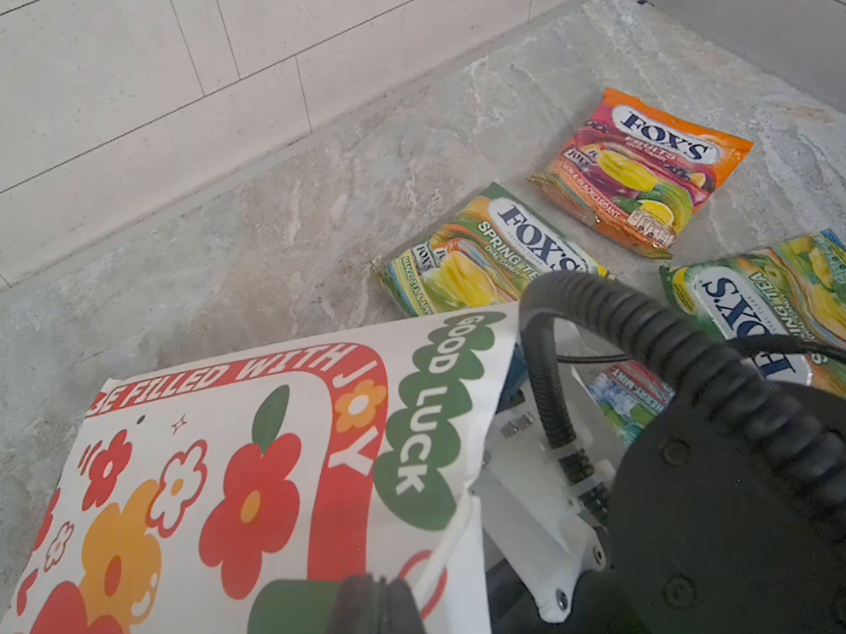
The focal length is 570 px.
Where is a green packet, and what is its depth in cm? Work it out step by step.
Location: (474, 266)
Endpoints: (378, 277), (554, 227)
Size in pixels = √((554 - 378)² + (277 - 227)²) = 183 px
Physical size ≈ 15.1 cm
Depth = focal length · physical size / size in pixels = 570 · 15.1 / 183 = 47.0 cm
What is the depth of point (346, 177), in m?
0.556
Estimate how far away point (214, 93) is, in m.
0.539
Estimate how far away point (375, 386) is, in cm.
14.4
